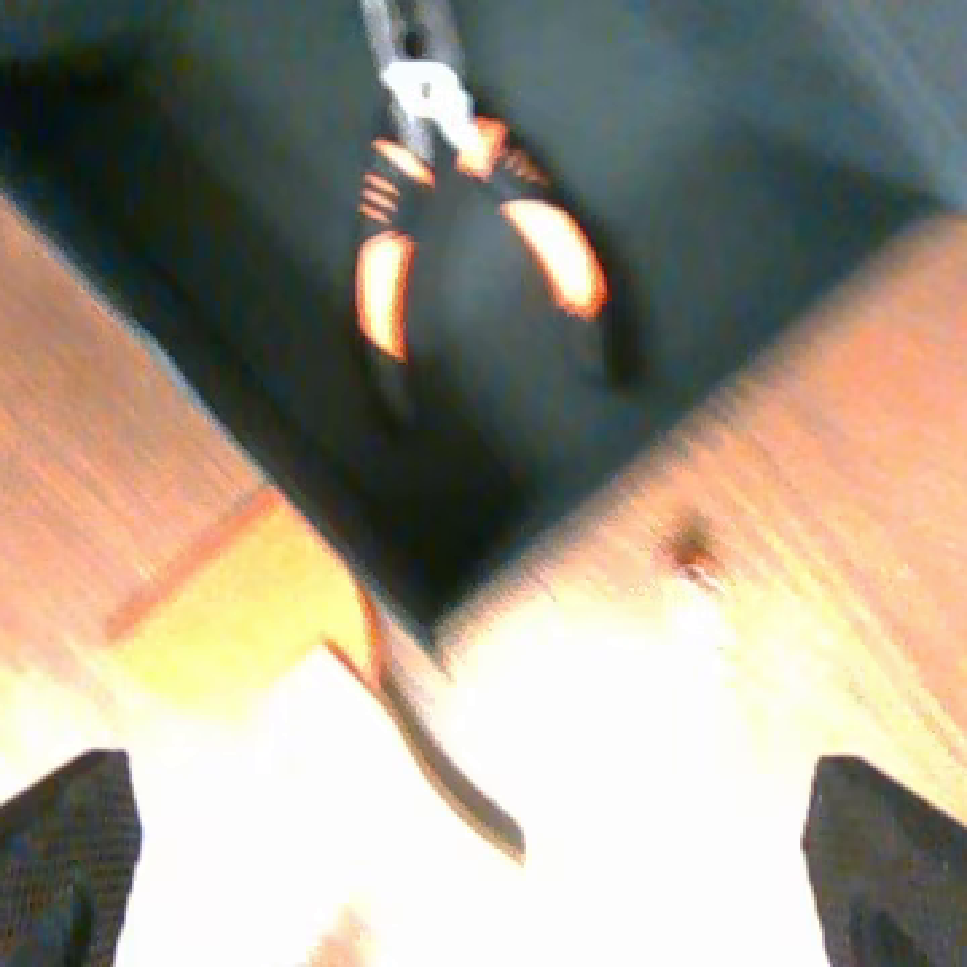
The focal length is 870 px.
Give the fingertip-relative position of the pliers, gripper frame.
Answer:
right by 3.2 cm, up by 1.4 cm, forward by 21.9 cm
